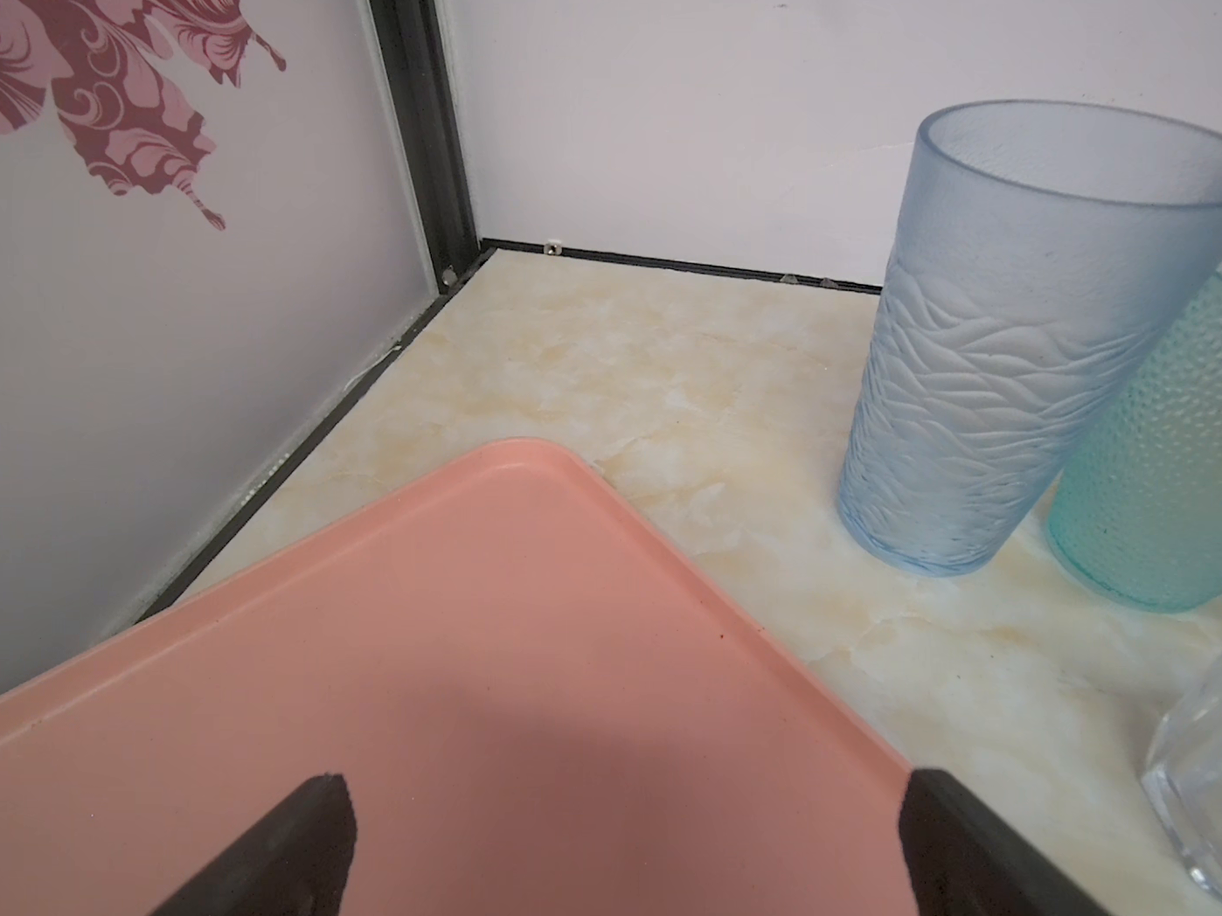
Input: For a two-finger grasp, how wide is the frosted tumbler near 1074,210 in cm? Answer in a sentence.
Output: The physical width of the frosted tumbler near 1074,210 comes out to 7.5 cm.
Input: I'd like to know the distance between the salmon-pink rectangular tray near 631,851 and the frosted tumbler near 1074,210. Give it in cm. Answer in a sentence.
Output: The actual distance between the salmon-pink rectangular tray near 631,851 and the frosted tumbler near 1074,210 is close to 19.1 cm.
